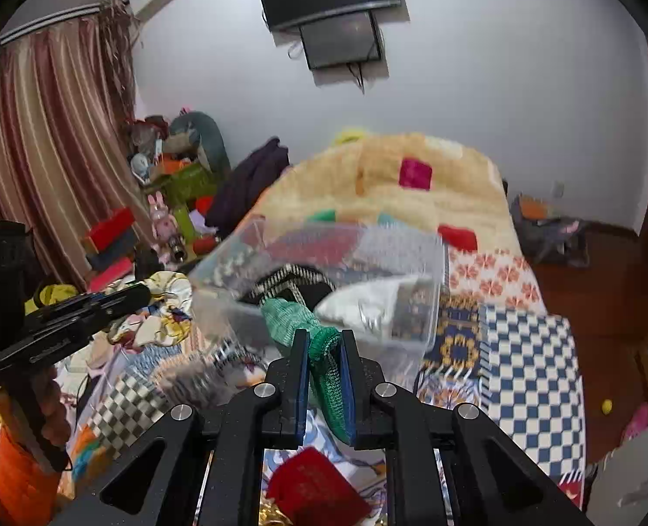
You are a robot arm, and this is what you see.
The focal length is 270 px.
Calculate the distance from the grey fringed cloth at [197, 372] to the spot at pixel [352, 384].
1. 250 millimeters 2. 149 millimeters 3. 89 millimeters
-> 1
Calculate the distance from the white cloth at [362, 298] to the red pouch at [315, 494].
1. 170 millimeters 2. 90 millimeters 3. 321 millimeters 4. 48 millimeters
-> 1
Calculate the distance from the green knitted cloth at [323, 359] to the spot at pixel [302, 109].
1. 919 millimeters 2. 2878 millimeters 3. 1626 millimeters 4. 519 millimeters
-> 3
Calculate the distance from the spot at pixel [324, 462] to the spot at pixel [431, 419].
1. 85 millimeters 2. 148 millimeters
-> 2
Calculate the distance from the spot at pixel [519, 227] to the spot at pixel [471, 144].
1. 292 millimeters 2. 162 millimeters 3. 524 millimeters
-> 3
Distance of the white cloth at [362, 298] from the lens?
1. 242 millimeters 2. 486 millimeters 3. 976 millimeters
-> 1
